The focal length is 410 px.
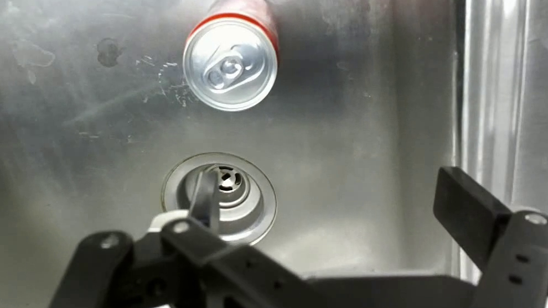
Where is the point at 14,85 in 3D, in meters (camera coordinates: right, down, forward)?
(-0.220, -0.058, 0.331)

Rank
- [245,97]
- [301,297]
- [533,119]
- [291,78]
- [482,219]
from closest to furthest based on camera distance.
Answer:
[301,297]
[482,219]
[533,119]
[245,97]
[291,78]

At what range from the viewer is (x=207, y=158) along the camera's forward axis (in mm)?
371

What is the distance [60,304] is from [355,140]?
0.292 meters

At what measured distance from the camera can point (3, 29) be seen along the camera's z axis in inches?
12.28

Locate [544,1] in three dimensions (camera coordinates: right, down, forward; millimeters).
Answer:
(111, -63, 173)

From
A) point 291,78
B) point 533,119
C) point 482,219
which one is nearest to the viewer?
point 482,219

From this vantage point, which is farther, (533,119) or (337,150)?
(337,150)

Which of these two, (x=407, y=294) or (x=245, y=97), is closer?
(x=407, y=294)

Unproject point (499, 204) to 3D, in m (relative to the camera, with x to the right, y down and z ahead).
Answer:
(0.071, 0.016, 0.133)

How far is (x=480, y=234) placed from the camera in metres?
0.135

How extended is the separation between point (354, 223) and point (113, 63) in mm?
259

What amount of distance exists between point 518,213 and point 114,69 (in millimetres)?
302

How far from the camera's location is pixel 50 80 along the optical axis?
33.2 cm

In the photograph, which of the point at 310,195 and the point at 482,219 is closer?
the point at 482,219

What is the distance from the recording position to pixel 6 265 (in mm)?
317

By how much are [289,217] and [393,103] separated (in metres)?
0.149

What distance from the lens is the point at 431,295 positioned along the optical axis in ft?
0.307

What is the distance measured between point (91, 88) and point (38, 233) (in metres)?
0.145

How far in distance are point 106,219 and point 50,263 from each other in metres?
0.061

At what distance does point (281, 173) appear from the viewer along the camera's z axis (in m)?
0.377

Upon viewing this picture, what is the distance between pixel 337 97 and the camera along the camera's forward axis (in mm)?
337

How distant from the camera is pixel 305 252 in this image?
1.362 ft
